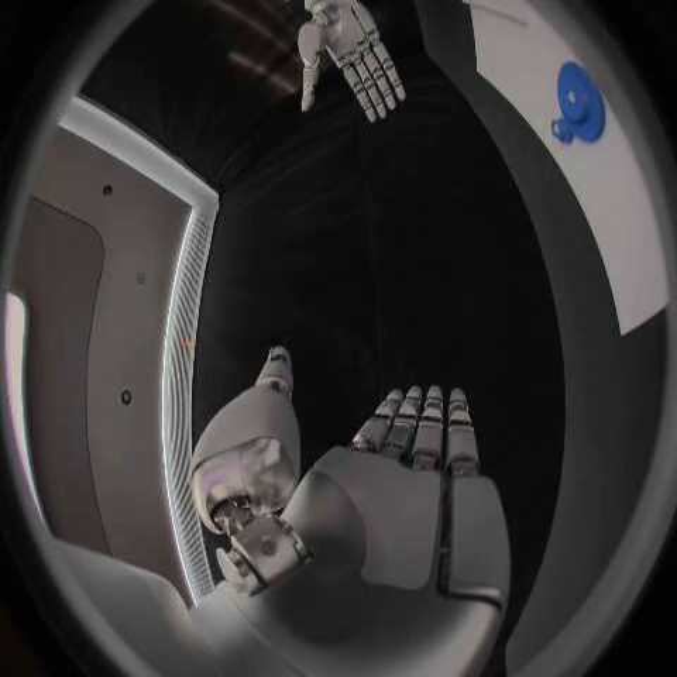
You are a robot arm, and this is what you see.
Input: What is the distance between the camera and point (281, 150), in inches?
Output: approx. 41.9 inches
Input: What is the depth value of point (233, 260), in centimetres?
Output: approx. 111.9 centimetres
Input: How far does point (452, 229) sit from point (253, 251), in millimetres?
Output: approx. 1025 millimetres
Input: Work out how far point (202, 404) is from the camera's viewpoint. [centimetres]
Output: approx. 111.9 centimetres
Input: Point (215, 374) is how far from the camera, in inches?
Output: approx. 42.2 inches
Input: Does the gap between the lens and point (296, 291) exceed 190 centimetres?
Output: no
